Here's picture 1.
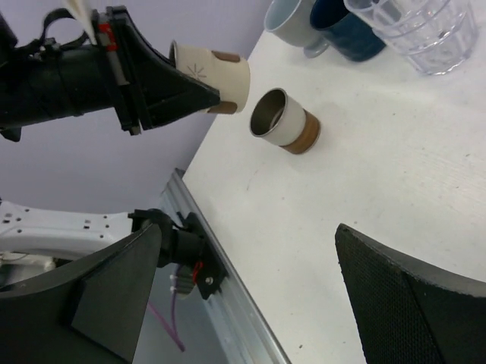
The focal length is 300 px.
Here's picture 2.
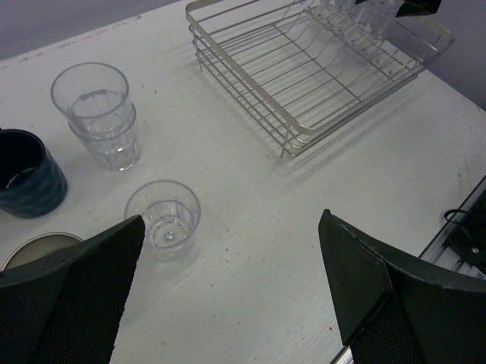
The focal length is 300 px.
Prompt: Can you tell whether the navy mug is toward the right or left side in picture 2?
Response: left

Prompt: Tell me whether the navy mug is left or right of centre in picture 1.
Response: right

